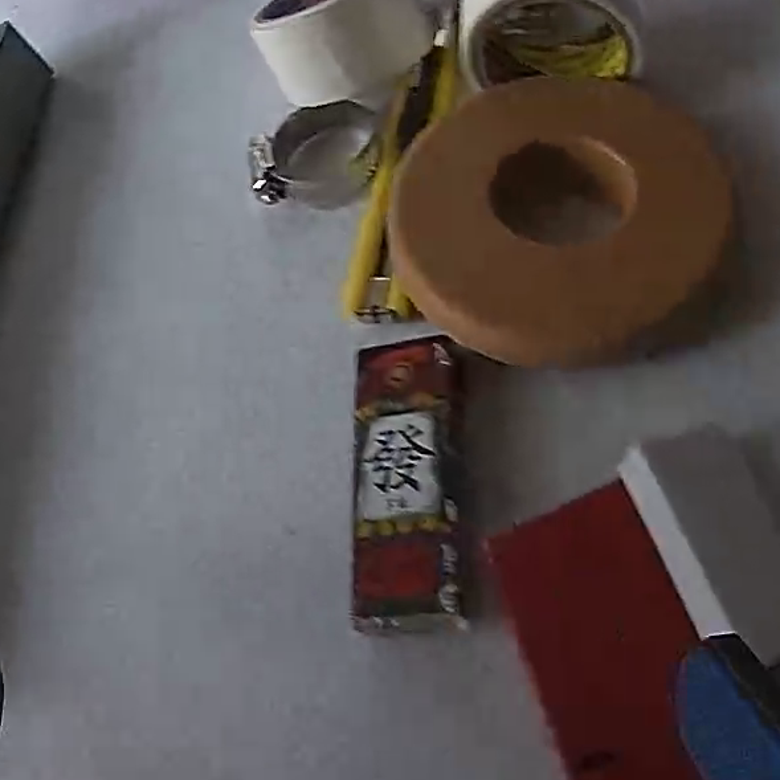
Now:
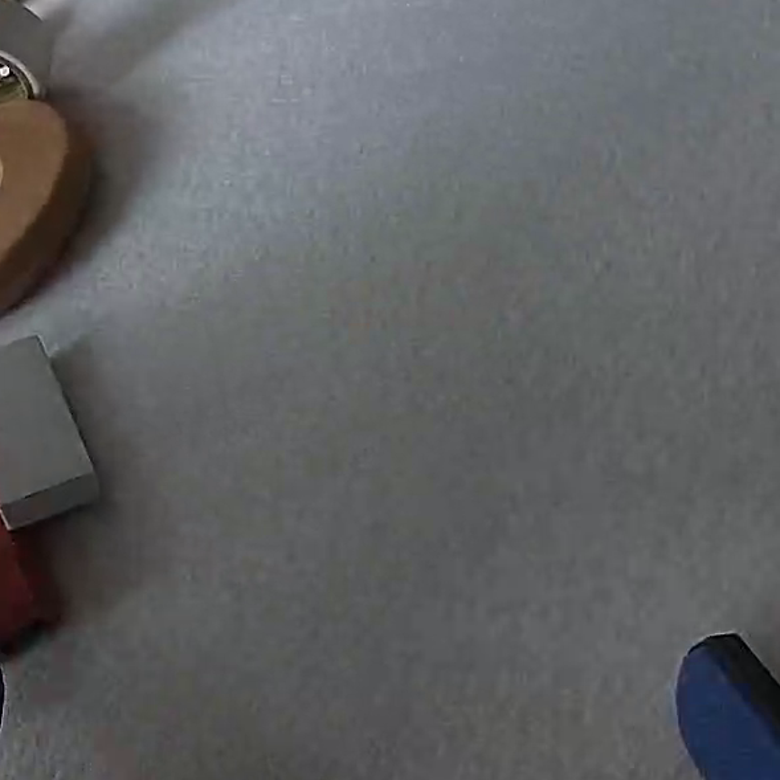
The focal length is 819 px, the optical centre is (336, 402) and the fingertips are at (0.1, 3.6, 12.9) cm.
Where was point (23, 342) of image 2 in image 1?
[710, 428]
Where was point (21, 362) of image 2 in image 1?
[717, 456]
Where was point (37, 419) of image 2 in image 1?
[755, 542]
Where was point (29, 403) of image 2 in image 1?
[739, 516]
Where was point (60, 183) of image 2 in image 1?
[729, 220]
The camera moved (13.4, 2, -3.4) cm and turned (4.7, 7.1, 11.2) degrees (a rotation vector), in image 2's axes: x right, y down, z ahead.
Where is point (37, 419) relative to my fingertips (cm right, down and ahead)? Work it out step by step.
Same point in image 1: (755, 542)
Lens distortion: too large to triangulate
Depth: about 17.7 cm
Right of the camera: about -6.8 cm
Down from the camera: about 0.4 cm
From the fingertips = (right, down, depth) - fingertips = (-6.8, 0.4, 17.7) - (0.1, 3.6, 12.9) = (-6.9, -3.2, 4.8) cm
Would closing now pinch that exact spot? no
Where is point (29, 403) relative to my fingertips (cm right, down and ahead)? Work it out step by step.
Same point in image 1: (739, 516)
Lens distortion: too large to triangulate
Depth: about 18.0 cm
Right of the camera: about -7.1 cm
Down from the camera: about 0.0 cm
From the fingertips = (right, down, depth) - fingertips = (-7.1, 0.0, 18.0) - (0.1, 3.6, 12.9) = (-7.2, -3.6, 5.1) cm
Would closing now pinch that exact spot? no
